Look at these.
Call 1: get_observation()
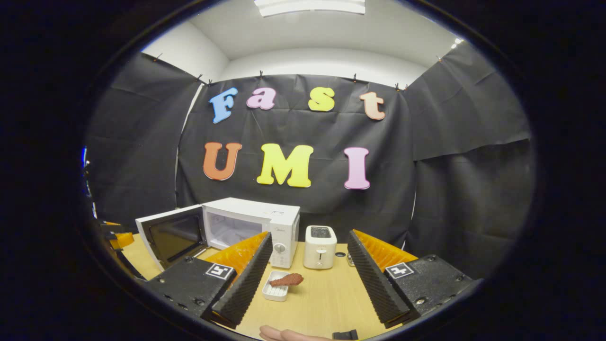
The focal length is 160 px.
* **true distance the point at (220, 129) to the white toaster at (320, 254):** 112.3 centimeters
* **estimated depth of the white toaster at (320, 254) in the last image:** 51.6 centimeters
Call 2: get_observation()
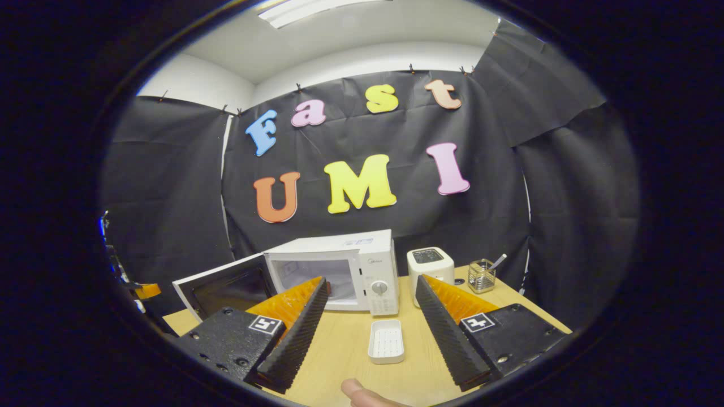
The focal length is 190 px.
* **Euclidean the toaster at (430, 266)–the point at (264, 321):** 48.3 centimeters
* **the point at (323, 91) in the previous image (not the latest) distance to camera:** 101.4 centimeters
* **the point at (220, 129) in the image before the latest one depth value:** 98.7 centimeters
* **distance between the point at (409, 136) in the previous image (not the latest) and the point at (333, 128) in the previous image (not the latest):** 58.8 centimeters
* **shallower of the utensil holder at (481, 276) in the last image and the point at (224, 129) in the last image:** The utensil holder at (481, 276) in the last image
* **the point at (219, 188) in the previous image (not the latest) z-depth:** 97.0 centimeters
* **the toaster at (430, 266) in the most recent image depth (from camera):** 46.4 centimeters
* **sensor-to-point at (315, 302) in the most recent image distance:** 10.5 centimeters
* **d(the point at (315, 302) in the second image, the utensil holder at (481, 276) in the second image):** 57.7 centimeters
